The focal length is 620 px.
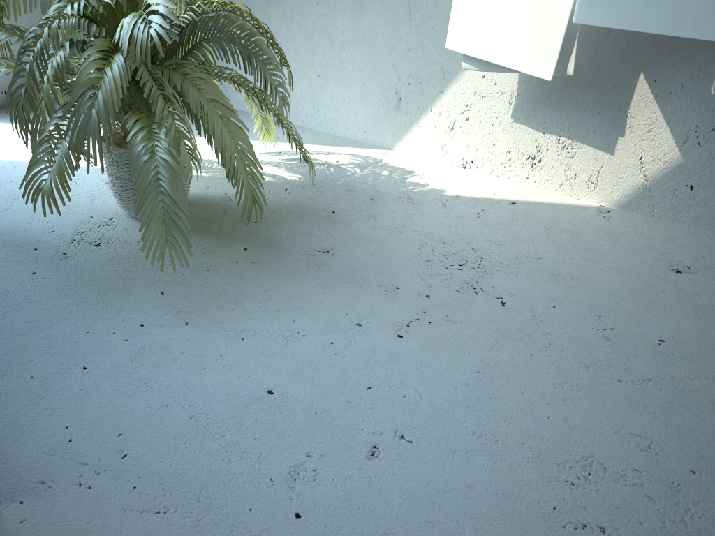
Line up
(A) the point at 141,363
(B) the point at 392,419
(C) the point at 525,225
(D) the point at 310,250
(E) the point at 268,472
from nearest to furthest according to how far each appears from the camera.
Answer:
(E) the point at 268,472 → (B) the point at 392,419 → (A) the point at 141,363 → (D) the point at 310,250 → (C) the point at 525,225

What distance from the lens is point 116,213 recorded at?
86.3 inches

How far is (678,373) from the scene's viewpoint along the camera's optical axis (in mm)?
1536

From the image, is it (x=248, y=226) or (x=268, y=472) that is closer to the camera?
(x=268, y=472)

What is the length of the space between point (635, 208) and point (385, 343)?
1231mm

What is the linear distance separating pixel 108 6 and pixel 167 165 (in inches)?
24.5

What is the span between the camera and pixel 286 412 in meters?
1.40

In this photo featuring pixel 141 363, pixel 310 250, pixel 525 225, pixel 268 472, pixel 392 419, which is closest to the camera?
pixel 268 472

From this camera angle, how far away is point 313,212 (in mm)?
2231

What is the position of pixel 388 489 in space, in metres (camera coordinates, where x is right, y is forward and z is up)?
(0.06, 1.23, -0.44)

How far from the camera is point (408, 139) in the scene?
270cm

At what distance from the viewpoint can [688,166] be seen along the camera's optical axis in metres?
2.11

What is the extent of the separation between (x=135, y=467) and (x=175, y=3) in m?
1.53

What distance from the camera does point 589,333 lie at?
1.66 metres

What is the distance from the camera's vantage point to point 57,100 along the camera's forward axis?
66.7 inches

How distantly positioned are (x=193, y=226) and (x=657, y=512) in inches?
62.8

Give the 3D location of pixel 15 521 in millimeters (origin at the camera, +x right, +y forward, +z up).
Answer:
(-633, 1147, -470)

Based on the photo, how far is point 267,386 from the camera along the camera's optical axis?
1.47m

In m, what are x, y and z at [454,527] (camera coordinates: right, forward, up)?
(0.18, 1.16, -0.49)

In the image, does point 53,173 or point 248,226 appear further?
point 248,226

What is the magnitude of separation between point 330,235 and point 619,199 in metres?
1.09

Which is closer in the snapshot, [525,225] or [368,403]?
[368,403]

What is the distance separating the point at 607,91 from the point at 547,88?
8.3 inches
